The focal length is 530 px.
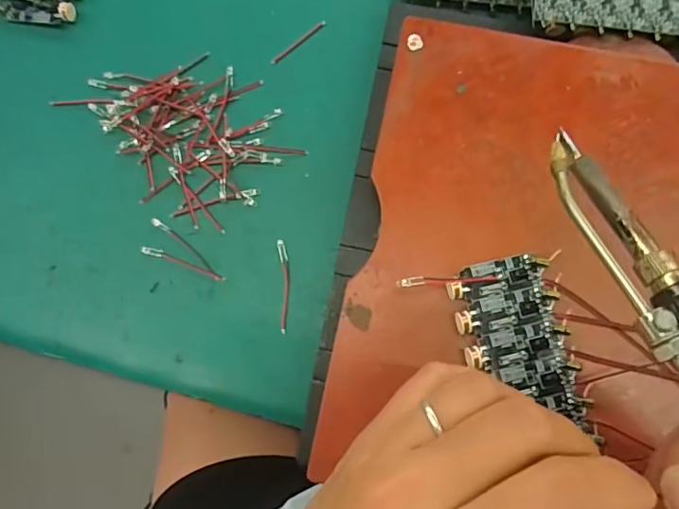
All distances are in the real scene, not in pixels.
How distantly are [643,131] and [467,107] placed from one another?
8.5 centimetres

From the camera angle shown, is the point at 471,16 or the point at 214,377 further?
the point at 471,16

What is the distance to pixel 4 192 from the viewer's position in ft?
0.99

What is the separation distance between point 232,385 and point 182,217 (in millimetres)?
96

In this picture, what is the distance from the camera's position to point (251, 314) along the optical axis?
28.2 cm

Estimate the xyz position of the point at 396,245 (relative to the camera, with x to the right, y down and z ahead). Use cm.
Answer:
(2.7, -0.4, 24.9)

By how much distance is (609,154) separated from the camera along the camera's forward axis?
0.841ft

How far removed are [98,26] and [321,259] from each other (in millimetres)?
201

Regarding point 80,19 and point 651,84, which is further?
point 80,19

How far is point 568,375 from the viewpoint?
0.23 m

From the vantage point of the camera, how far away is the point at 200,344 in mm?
281

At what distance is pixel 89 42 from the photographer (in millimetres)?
320

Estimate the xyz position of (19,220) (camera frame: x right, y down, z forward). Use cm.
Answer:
(-18.0, -1.9, 29.8)

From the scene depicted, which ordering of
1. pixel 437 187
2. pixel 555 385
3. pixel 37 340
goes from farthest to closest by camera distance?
1. pixel 37 340
2. pixel 437 187
3. pixel 555 385

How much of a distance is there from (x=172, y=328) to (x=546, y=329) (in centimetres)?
18.8

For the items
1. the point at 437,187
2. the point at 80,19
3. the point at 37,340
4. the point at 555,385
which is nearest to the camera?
the point at 555,385

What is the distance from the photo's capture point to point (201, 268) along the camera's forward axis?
11.30 inches

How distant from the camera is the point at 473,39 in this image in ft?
0.88

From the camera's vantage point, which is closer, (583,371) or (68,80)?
(583,371)

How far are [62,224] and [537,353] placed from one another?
25.8 centimetres

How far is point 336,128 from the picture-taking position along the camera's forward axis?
298mm

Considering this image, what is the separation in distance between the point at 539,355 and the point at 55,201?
0.27 m

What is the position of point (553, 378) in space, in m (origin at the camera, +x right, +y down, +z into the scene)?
(0.093, 0.054, 0.231)
